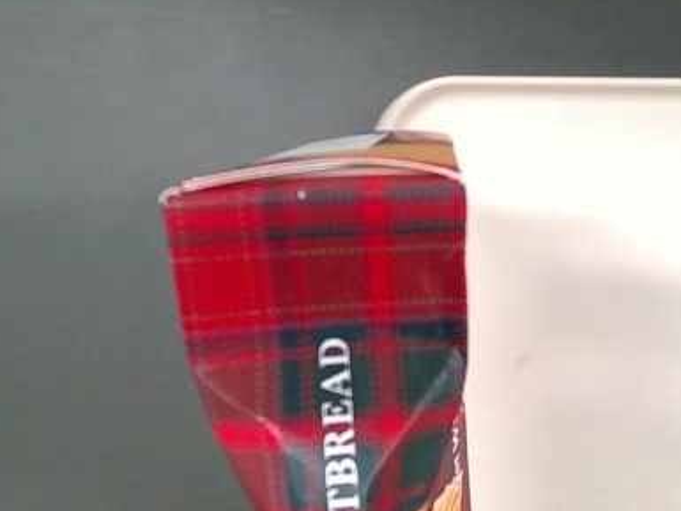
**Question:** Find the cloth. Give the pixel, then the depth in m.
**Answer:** Cloth not visible

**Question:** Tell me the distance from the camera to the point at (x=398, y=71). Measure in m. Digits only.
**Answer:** 0.312

